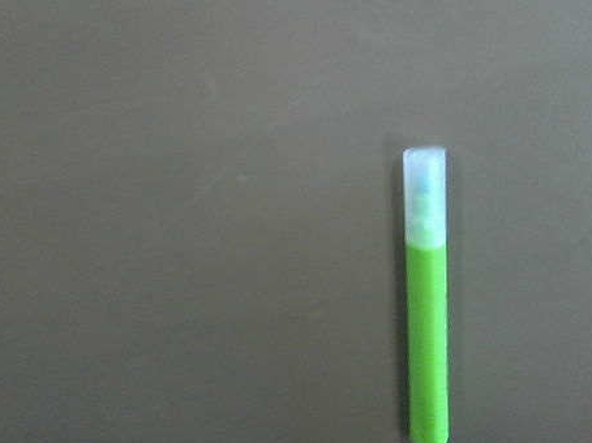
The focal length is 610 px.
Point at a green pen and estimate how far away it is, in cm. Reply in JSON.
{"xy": [429, 315], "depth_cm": 24.4}
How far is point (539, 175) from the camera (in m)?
0.237
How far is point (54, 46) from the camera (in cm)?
21.4
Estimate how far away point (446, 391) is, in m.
0.256
